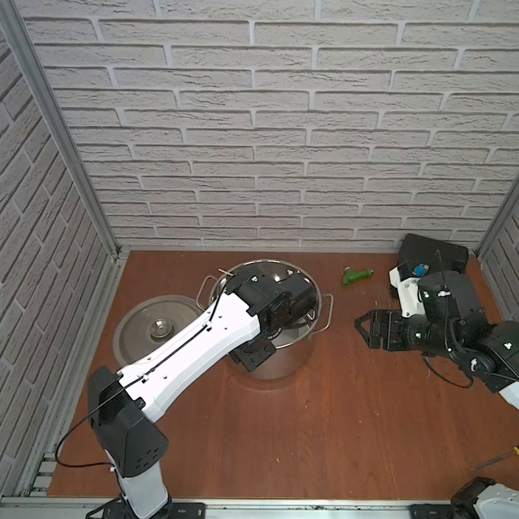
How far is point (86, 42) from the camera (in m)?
0.808
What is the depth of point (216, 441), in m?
0.860
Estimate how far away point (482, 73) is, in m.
0.860
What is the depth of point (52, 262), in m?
0.941
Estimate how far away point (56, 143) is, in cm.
95.2
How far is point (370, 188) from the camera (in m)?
1.091
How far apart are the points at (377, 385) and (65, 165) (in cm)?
96.9
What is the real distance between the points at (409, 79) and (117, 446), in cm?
91.3
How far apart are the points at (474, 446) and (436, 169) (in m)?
0.698
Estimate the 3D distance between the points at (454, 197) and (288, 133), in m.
0.521
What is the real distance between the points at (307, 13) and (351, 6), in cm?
8.6
